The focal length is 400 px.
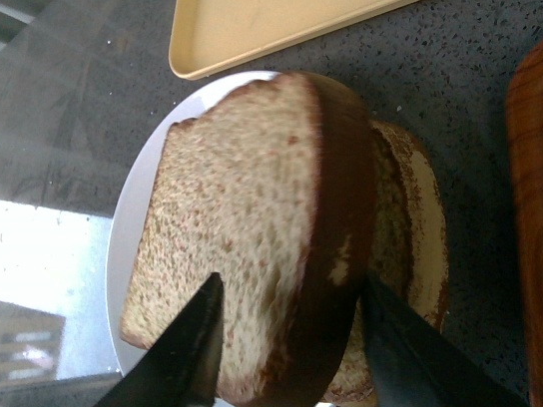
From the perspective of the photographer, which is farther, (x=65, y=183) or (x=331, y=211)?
(x=65, y=183)

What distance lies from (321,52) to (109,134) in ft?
0.81

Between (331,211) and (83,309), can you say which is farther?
(83,309)

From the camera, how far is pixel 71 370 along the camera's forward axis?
6.5 cm

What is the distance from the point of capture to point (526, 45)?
16.0cm

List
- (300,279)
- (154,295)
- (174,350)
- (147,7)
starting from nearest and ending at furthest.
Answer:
(174,350), (300,279), (154,295), (147,7)

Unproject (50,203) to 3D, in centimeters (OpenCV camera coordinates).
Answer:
(-25.2, 0.1, 44.3)

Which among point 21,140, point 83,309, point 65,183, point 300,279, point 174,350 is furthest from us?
point 21,140

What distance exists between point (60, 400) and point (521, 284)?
0.456ft

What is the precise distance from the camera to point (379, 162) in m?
0.12

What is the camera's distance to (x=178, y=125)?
0.646 feet

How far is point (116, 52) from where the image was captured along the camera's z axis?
410 mm

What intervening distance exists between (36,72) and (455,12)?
581mm

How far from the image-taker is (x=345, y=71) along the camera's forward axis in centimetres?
21.5

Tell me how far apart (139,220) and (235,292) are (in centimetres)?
17.0

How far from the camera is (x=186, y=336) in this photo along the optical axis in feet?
0.25

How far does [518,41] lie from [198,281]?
15.9 cm

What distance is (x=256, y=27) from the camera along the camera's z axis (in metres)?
0.27

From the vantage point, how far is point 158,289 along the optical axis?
166 millimetres

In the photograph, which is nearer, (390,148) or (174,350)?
(174,350)

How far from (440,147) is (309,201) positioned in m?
0.10

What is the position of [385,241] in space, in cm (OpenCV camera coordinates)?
(3.4, 1.1, 11.8)

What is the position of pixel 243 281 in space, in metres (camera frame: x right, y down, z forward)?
(-0.009, 0.023, 0.119)
